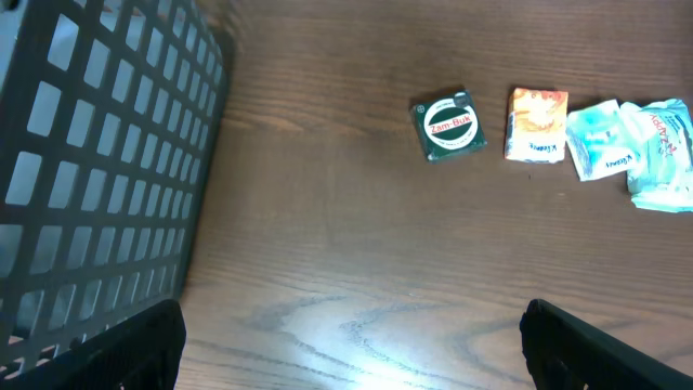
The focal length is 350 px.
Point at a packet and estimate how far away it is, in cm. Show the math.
Pixel: (661, 179)
Edges: (655, 102), (665, 210)
Span in pixels = √((665 - 655)² + (210 - 102)²) = 108 px
Actual span ≈ 11.1 cm
Depth = focal length · actual span / span in pixels = 350 · 11.1 / 108 = 36.0 cm
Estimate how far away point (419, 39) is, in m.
0.413
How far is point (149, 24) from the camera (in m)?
0.239
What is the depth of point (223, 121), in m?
0.415
